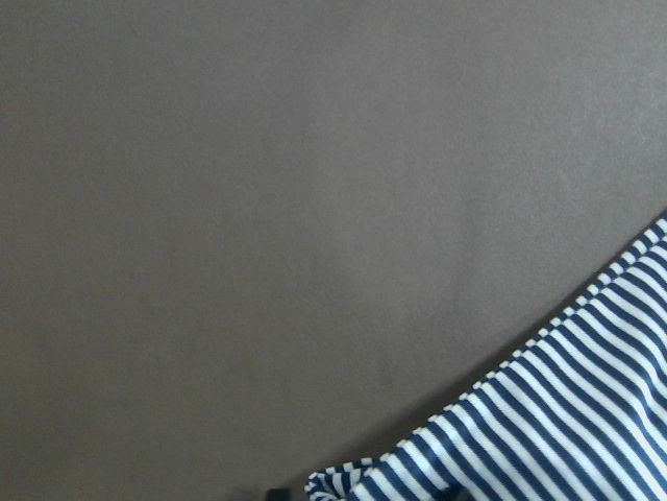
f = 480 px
Input: Work out how far the spot at <578, 136> is from the camera's viewpoint. Measure in meters.
Output: 0.179 m
Input: distance from the spot at <311, 303> to the spot at <357, 462> in meters?
Output: 0.055 m
Input: What depth does the camera see the spot at <311, 303> at in meters?
Output: 0.168 m
